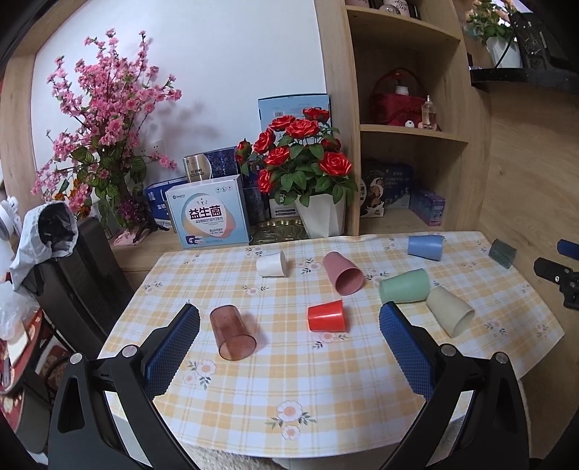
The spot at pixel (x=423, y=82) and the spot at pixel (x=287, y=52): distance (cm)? Roughly 59.8 cm.
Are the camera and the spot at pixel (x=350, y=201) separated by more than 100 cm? Nope.
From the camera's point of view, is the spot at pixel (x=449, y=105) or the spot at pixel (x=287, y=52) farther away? The spot at pixel (x=287, y=52).
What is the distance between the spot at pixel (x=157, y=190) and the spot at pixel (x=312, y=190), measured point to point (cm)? Roughly 75.0 cm.
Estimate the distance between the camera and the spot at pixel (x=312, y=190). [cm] Roughly 60.9 cm.
